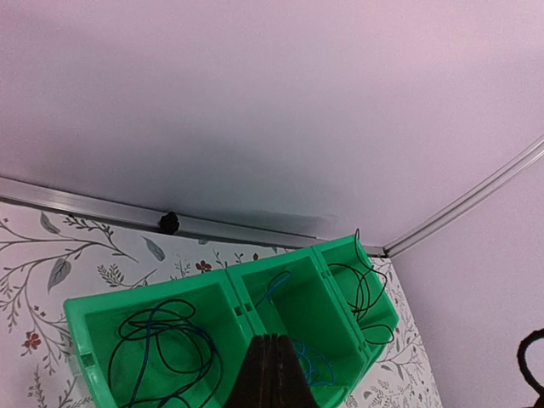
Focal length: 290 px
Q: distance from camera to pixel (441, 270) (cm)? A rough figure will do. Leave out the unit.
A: 59
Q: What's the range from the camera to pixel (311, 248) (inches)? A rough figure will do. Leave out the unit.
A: 12
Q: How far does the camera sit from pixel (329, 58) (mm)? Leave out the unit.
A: 207
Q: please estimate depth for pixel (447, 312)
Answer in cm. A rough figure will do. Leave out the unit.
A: 55
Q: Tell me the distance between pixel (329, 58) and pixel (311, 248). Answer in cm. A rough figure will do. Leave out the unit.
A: 19
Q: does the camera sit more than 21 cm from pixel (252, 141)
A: yes
